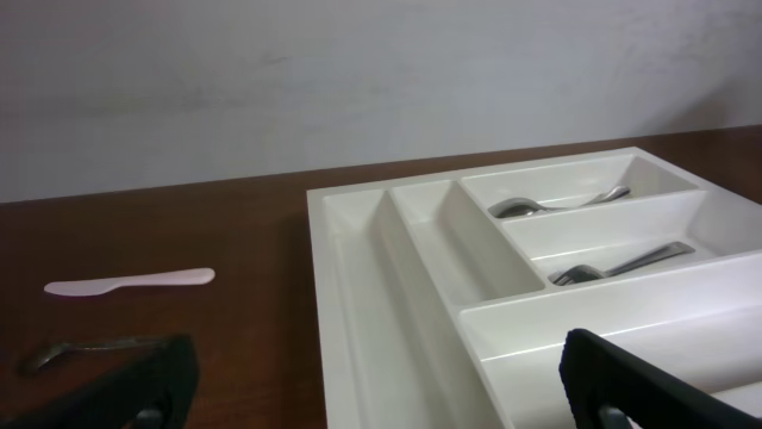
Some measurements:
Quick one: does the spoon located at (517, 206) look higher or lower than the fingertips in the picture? higher
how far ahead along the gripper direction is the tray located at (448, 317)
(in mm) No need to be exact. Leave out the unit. 138
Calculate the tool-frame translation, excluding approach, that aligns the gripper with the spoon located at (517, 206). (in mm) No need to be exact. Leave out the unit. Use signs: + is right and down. (+161, +123)
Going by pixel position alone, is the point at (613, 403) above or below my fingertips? below
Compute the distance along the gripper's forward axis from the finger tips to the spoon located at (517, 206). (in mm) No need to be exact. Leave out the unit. 351
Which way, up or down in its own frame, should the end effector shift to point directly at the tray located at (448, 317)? down
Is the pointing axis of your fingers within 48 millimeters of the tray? no
